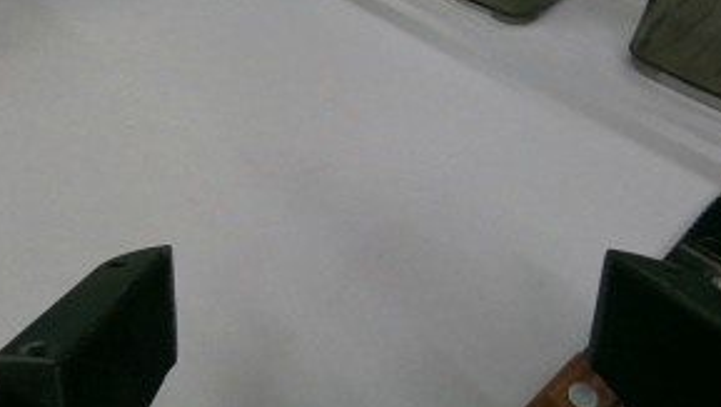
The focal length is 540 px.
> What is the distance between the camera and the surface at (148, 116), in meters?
roughly 0.191 meters
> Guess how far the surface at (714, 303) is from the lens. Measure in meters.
roughly 0.075 meters
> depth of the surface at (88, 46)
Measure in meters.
roughly 0.223 meters
